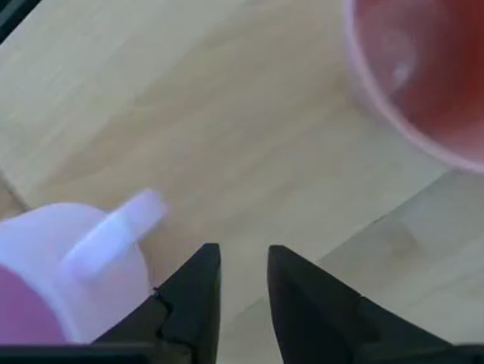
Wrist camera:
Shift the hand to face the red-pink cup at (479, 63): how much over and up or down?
right 111 mm, then up 48 mm

